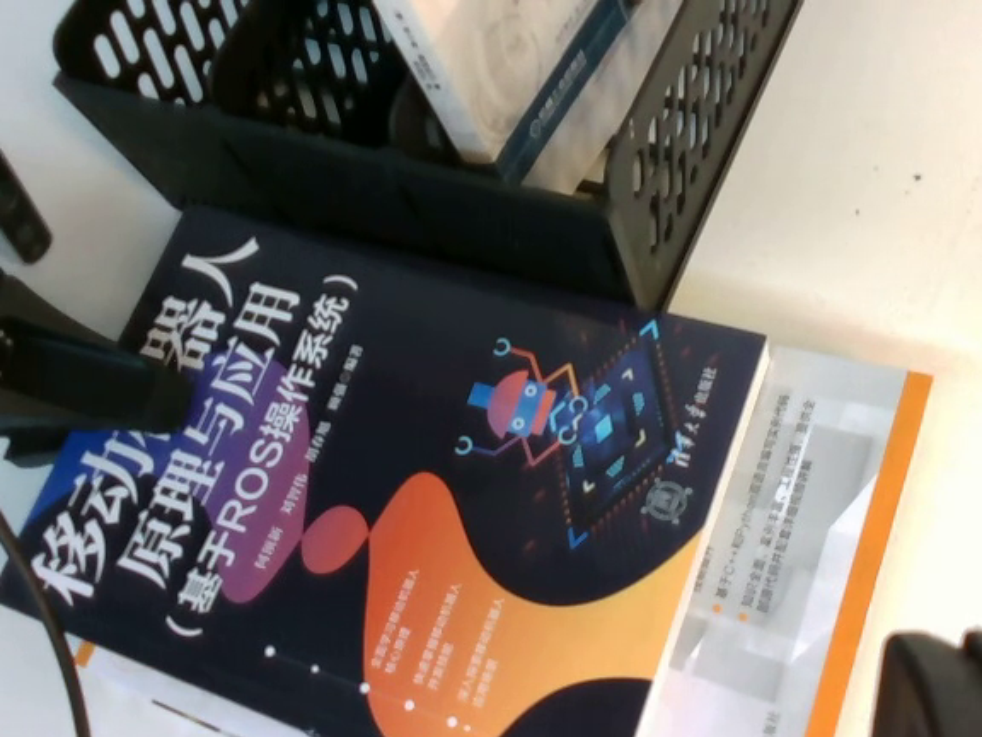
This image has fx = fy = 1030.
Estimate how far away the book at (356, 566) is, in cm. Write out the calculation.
Real size ≈ 18.0 cm
Edge pixels: (301, 734), (454, 269)
Size in the image = √((454 - 301)² + (734 - 269)²) = 490 px
Depth = focal length · real size / size in the image = 1030 · 18.0 / 490 = 37.8 cm
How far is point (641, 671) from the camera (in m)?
0.330
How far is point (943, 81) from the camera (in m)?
0.422
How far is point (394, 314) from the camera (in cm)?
40.4
